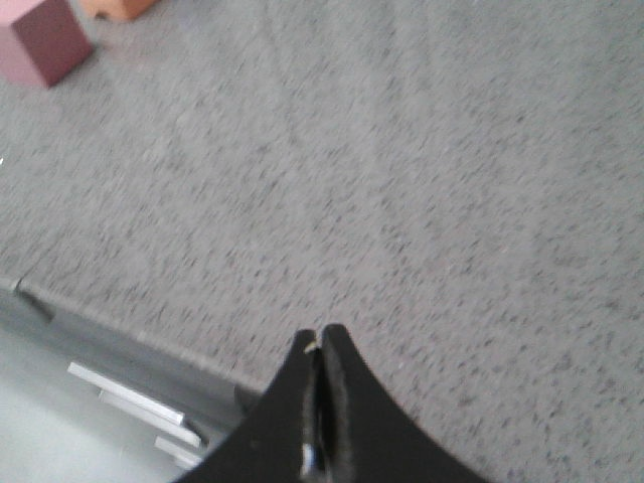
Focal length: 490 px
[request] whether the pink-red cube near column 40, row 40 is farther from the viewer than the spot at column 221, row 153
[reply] Yes.
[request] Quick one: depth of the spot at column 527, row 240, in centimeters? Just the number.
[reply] 25.7
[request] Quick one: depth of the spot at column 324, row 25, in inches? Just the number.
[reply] 17.1
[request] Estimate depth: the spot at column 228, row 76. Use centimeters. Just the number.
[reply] 40.6
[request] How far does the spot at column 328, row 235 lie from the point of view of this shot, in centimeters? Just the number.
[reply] 28.0
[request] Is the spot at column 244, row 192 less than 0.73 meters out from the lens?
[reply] Yes.
